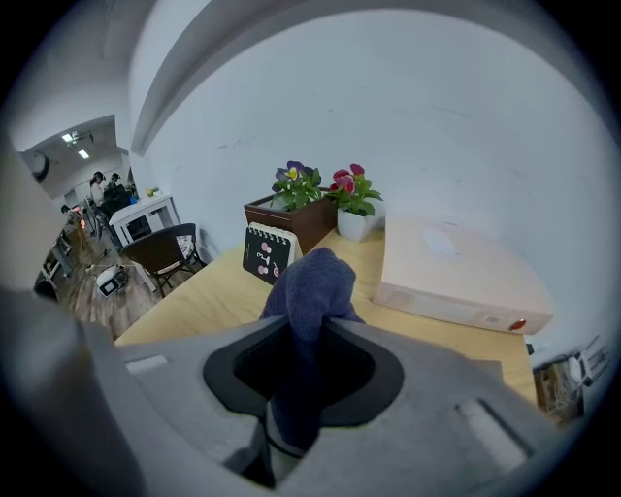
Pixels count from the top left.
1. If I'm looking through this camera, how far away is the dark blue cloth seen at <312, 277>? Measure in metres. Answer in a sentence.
I'd say 0.096 m.
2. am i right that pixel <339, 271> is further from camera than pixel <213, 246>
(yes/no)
no
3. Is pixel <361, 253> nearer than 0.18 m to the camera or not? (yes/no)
no
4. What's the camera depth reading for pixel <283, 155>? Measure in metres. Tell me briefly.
About 0.383 m from the camera.
